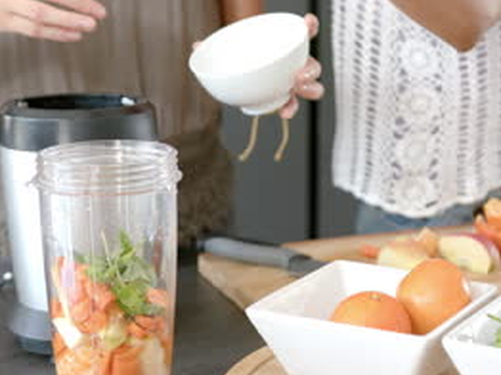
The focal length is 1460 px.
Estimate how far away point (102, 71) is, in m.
1.676
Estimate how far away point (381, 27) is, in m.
1.689
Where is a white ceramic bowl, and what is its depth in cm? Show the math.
Location: (352, 343)
Edge pixels: (247, 312), (446, 354)
Apparent span = sqrt((446 - 247)^2 + (354 - 312)^2) = 203 px
True span: about 15.5 cm
Depth = focal length * true span / apparent span = 1460 * 15.5 / 203 = 111.5 cm
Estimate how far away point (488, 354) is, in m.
1.053
